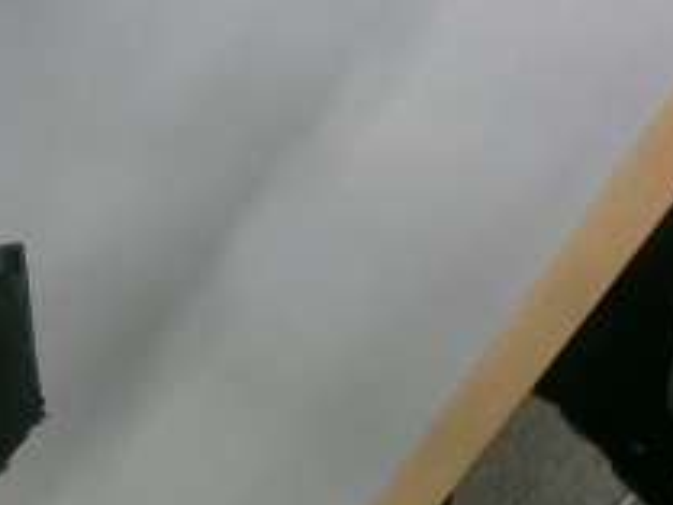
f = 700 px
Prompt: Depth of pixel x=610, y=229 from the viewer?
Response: about 213 millimeters

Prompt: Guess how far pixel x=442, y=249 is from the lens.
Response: about 204 millimeters

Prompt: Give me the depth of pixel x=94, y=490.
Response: about 202 millimeters

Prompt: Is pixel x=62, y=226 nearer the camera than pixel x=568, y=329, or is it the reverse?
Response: pixel x=62, y=226

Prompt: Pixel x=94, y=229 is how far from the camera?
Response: about 183 millimeters

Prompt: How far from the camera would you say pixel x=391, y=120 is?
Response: about 192 millimeters

